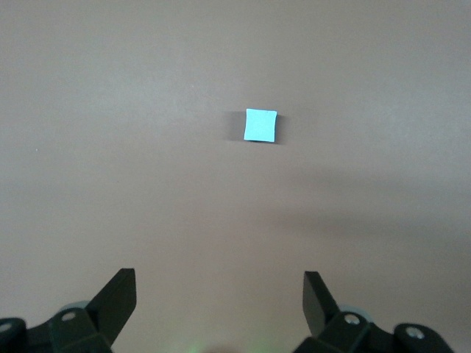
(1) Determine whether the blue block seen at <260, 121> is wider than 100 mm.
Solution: no
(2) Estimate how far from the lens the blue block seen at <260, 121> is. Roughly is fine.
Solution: 55 cm
